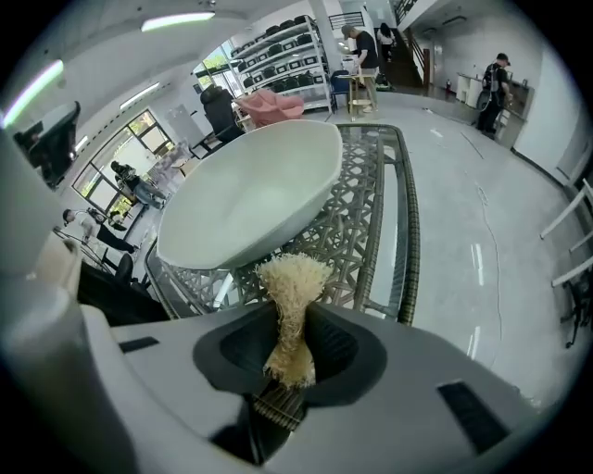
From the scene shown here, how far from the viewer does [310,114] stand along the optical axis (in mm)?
2522

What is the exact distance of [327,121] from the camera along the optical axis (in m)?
2.05

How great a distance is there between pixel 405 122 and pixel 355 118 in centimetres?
82.9

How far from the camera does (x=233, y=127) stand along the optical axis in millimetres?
1227

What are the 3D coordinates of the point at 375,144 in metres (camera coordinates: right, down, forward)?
(0.197, -0.216, 0.274)

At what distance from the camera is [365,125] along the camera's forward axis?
1.049ft

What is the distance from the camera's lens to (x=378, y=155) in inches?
9.96

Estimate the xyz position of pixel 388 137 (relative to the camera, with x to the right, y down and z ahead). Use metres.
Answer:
(0.244, -0.250, 0.276)

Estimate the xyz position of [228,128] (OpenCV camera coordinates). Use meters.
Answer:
(-0.660, -1.082, 1.146)

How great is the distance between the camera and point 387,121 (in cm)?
159.6

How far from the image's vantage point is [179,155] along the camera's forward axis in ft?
5.97

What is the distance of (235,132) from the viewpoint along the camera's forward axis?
4.159ft

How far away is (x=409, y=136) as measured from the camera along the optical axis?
50.52 inches
